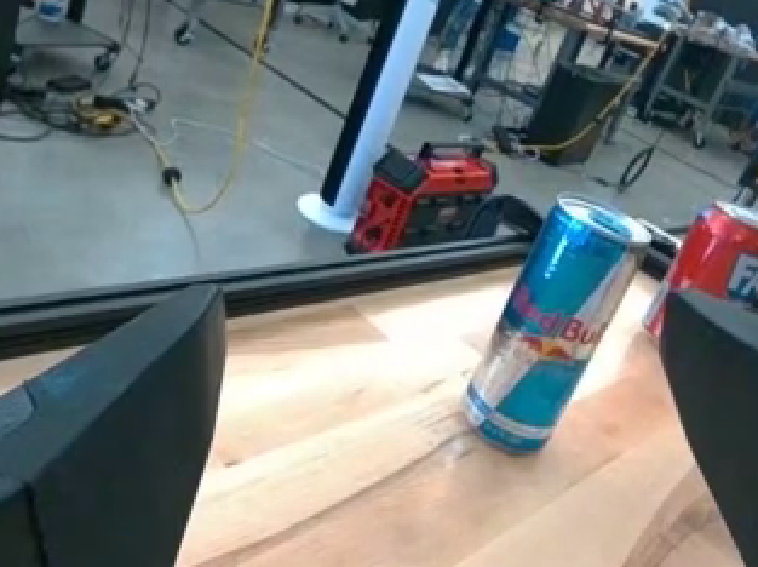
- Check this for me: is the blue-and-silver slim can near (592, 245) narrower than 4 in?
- yes
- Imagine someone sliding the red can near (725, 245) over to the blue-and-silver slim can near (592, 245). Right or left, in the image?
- left
